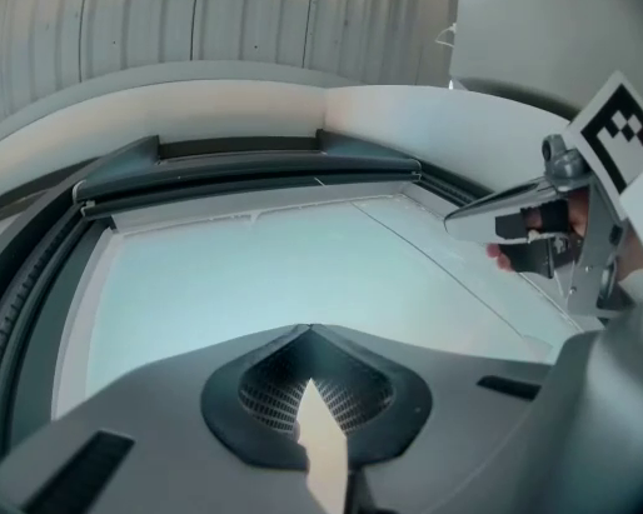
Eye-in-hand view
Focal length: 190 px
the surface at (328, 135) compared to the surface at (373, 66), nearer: The surface at (328, 135).
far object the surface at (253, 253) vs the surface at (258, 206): The surface at (258, 206).
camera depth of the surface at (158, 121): 21.9 in.
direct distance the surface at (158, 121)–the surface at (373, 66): 62.8 in.
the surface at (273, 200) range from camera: 14.4 in.
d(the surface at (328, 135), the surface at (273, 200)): 30.9 in.
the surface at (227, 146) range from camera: 30.7 in.
